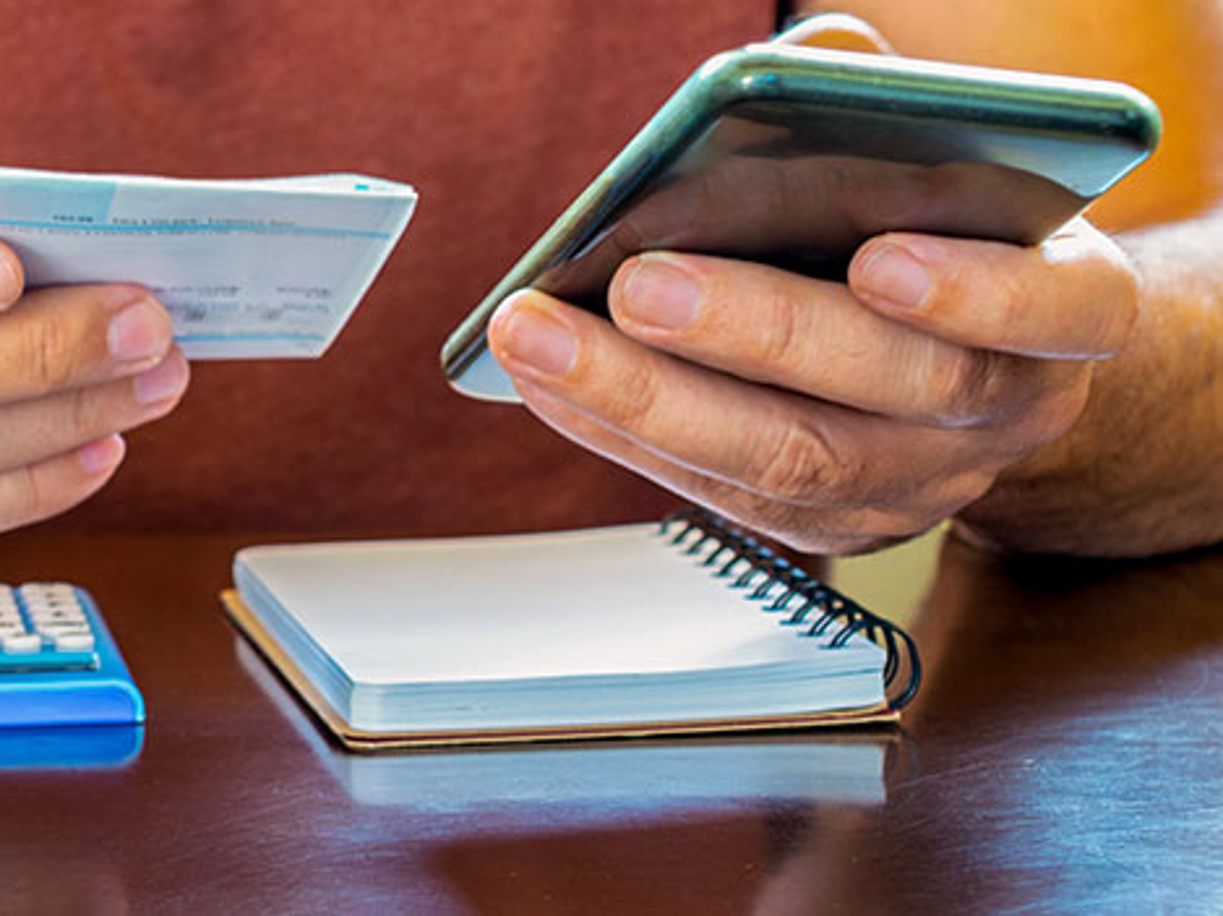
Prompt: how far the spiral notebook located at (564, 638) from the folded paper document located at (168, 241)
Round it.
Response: 12cm

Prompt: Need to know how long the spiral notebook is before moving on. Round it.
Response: 14cm

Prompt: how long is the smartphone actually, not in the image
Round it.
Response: 15cm

